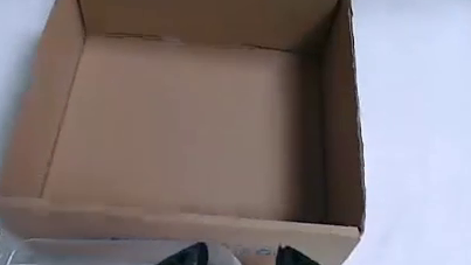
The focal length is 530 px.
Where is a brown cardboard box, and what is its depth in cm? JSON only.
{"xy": [191, 109], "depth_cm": 31.6}
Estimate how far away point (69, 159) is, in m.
0.290
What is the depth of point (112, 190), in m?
0.283
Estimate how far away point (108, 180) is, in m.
0.286
